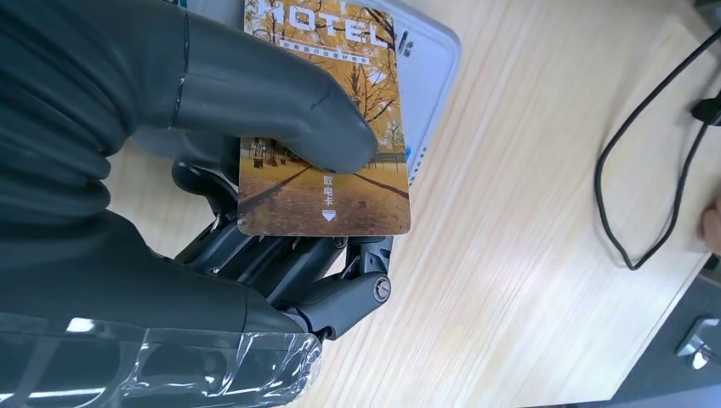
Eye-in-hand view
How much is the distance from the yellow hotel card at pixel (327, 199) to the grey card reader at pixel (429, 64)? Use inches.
3.0 inches
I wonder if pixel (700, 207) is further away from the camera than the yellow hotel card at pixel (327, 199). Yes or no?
yes
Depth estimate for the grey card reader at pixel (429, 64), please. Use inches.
5.9 inches
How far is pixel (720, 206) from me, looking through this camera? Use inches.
13.7 inches
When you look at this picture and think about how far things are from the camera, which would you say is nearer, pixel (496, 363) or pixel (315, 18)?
pixel (315, 18)
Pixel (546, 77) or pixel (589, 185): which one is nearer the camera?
pixel (546, 77)
